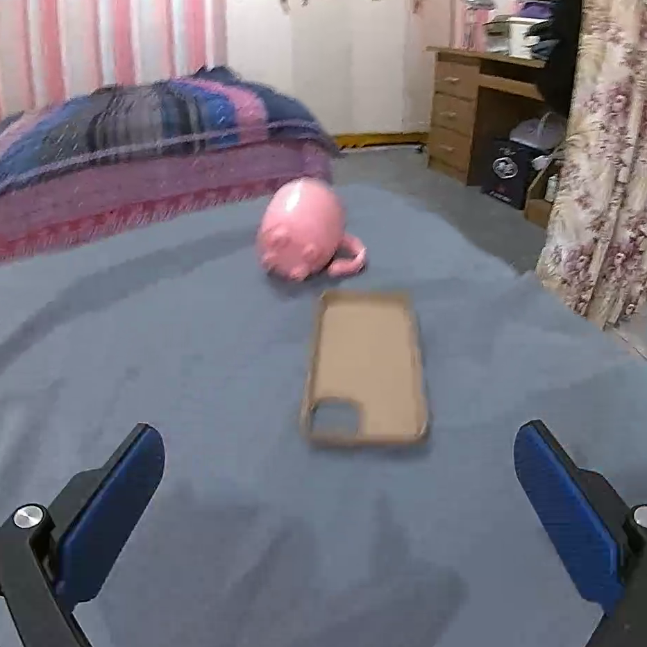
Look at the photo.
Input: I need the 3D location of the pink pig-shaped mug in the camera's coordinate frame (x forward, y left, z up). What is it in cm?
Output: (36.8, 2.8, 6.1)
